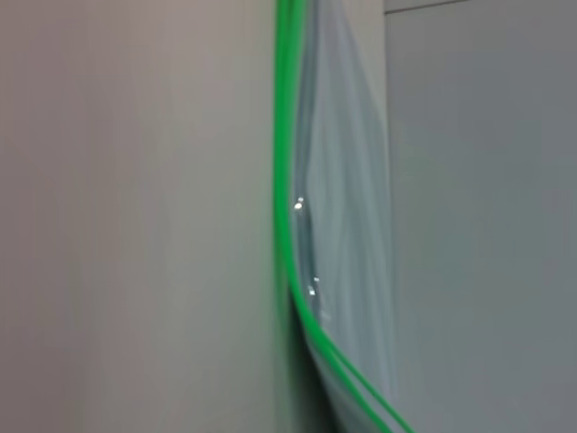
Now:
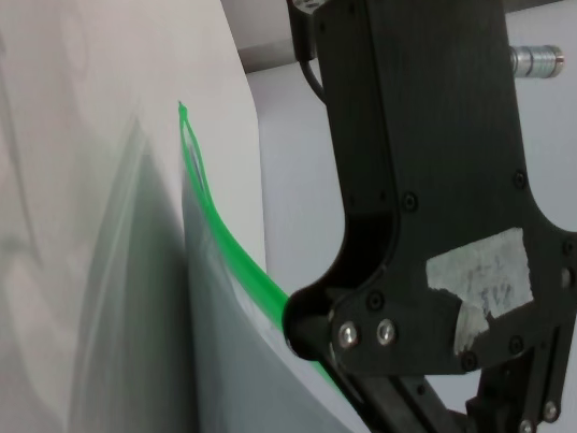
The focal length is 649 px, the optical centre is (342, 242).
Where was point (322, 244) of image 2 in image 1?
out of view
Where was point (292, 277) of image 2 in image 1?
out of view
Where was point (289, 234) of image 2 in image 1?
out of view
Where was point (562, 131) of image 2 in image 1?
out of view
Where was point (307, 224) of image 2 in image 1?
out of view
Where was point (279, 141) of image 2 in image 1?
out of view
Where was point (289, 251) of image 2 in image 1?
out of view
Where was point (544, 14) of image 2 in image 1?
out of view
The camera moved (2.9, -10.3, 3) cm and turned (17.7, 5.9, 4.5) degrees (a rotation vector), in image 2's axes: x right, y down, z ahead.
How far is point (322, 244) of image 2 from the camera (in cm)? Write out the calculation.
Same point in image 1: out of view, so can't triangulate
Estimated depth: about 63.7 cm
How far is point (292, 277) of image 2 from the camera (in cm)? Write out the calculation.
Same point in image 1: out of view, so can't triangulate
Estimated depth: about 62.2 cm
